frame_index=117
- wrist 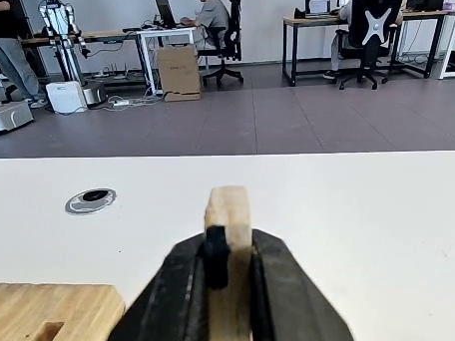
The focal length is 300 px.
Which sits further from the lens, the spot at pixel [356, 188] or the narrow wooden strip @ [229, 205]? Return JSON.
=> {"estimate": "spot at pixel [356, 188]"}
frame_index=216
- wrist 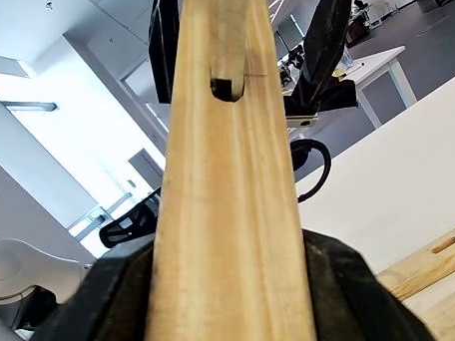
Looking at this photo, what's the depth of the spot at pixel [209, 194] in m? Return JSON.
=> {"estimate_m": 0.083}
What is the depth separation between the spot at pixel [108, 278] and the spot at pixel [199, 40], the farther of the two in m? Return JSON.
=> {"estimate_m": 0.045}
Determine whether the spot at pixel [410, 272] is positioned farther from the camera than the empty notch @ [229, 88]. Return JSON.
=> {"estimate": true}
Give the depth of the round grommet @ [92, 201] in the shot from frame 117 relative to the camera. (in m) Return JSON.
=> {"estimate_m": 0.386}
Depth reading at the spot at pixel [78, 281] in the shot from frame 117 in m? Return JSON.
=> {"estimate_m": 0.268}
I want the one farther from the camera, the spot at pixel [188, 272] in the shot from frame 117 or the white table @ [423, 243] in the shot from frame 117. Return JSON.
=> {"estimate": "white table @ [423, 243] in the shot from frame 117"}
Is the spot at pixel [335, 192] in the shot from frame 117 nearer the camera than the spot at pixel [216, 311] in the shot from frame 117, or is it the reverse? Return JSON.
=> {"estimate": "spot at pixel [216, 311] in the shot from frame 117"}
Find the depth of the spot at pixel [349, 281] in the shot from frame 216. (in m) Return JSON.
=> {"estimate_m": 0.062}
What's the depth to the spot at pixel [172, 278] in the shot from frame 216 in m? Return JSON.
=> {"estimate_m": 0.071}
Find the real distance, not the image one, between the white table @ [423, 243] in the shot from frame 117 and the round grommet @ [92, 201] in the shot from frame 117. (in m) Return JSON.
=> {"estimate_m": 0.371}
